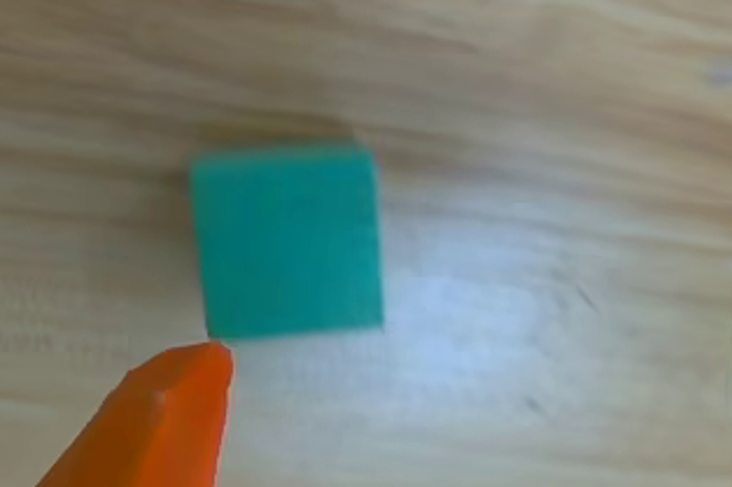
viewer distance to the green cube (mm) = 200
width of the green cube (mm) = 39
